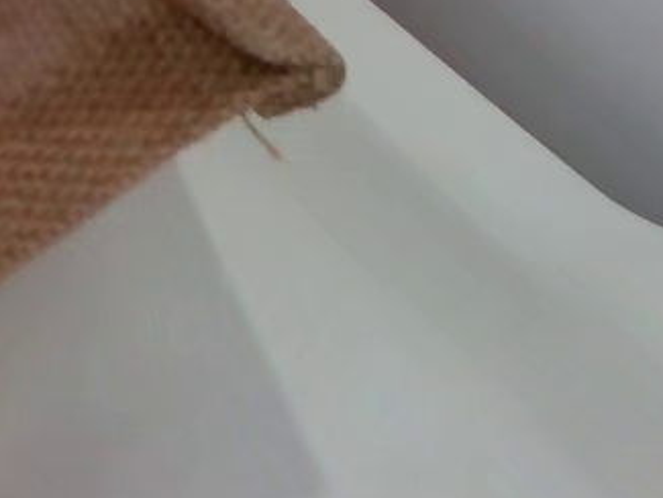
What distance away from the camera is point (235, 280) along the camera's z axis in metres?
0.28

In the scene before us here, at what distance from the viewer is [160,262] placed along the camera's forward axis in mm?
273

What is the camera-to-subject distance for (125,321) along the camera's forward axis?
263 mm

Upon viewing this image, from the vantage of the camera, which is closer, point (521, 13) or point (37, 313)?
point (37, 313)

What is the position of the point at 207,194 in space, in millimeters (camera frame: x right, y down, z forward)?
(-29, -13, 285)

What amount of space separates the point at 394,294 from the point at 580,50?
0.315ft

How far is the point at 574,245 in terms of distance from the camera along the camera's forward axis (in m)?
0.30

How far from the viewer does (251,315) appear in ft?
0.89

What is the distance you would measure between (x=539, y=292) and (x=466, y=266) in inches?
0.70

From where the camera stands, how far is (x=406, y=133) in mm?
308

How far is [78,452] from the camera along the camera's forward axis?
9.67 inches

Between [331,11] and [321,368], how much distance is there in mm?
106

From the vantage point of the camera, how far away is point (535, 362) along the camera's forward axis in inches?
11.03

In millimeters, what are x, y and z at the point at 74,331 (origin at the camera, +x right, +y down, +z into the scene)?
(-55, 18, 260)

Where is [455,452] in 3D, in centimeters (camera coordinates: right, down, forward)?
(2.6, 4.3, 26.4)

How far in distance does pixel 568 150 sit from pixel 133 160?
20.4 cm

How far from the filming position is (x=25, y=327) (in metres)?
0.26

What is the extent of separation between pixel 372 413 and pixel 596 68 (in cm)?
12.3

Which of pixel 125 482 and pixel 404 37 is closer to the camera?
pixel 125 482

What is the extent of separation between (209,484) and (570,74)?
0.519 ft
